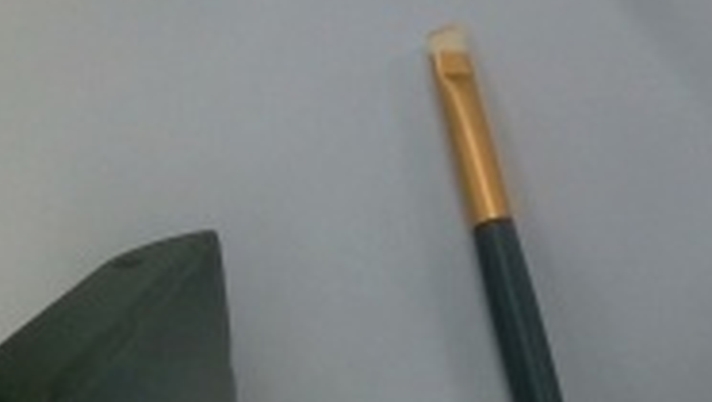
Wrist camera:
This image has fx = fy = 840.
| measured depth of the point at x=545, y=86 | 15 centimeters |
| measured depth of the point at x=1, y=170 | 17 centimeters |
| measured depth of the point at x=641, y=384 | 13 centimeters |
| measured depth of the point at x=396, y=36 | 16 centimeters |
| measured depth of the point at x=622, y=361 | 13 centimeters |
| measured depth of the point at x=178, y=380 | 8 centimeters |
